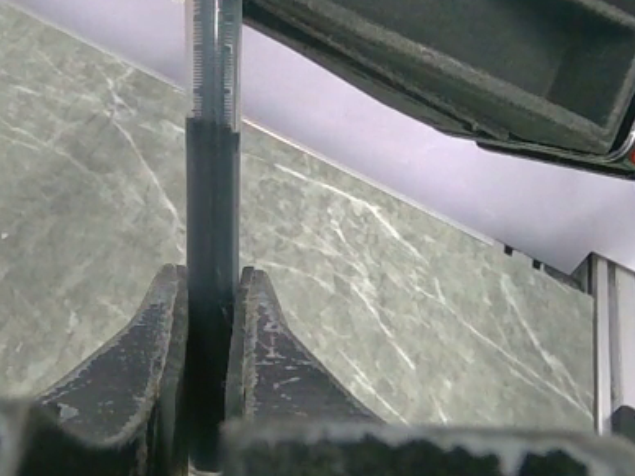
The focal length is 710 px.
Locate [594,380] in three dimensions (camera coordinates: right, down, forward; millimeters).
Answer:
(217, 112, 584)

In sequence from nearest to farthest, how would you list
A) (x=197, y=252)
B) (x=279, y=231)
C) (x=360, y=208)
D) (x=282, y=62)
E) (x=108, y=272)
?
(x=197, y=252), (x=108, y=272), (x=279, y=231), (x=360, y=208), (x=282, y=62)

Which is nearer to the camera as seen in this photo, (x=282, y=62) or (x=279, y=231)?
(x=279, y=231)

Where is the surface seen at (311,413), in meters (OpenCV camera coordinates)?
(-0.001, 0.019, 0.078)

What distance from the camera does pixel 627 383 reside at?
592 mm

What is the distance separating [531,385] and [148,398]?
1.683ft

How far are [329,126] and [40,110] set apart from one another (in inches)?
11.19

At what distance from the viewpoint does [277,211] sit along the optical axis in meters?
0.596

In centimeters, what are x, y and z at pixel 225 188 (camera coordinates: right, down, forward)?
(-1.6, -0.9, 12.1)

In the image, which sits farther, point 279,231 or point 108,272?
point 279,231

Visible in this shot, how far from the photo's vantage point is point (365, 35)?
0.119 meters

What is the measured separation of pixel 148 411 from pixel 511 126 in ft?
0.306

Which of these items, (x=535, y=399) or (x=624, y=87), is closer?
(x=624, y=87)

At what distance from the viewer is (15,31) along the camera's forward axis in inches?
25.67

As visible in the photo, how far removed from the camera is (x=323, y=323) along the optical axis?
0.520 m

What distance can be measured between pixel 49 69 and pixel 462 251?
41.1cm

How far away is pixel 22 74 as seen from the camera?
60.5cm

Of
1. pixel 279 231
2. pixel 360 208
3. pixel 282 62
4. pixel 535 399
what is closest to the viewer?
pixel 535 399

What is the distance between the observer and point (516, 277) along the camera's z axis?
2.134 feet

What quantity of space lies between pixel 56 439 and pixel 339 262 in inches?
21.25

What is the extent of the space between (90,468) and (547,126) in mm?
110

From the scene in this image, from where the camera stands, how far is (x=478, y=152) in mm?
689

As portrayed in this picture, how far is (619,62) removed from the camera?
0.433ft
